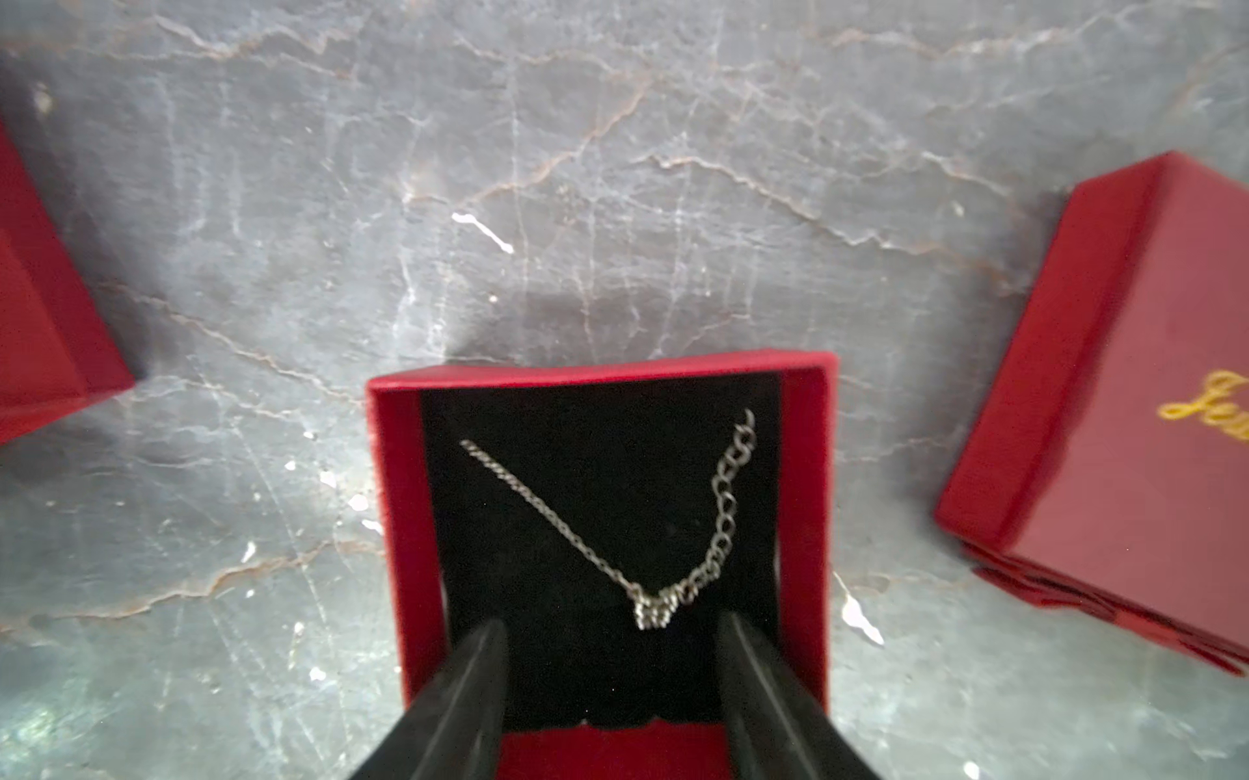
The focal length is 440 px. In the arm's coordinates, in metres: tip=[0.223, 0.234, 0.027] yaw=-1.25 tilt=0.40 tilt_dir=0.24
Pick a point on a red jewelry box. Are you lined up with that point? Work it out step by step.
Red jewelry box: at (1095, 505)
Spot straight below the gripper: (612, 602)
Error right in the image: about 0.102 m
Error up in the image: about 0.028 m
Image right, in the arm's axes = (cos(yaw), sin(yaw)) = (cos(-1.25), sin(-1.25)) = (0.315, -0.949)
Image up, in the arm's axes = (-sin(yaw), cos(yaw)) = (0.949, 0.315)
Move = error right * image right + error up * image up = 0.102 * (0.315, -0.949) + 0.028 * (0.949, 0.315) = (0.059, -0.088) m
New position = tip + move = (0.223, 0.234) + (0.059, -0.088) = (0.282, 0.146) m
Length of the move = sqrt(0.059^2 + (-0.088)^2) = 0.106 m
Lined up (within 0.02 m)? 0.106 >= 0.02, so no
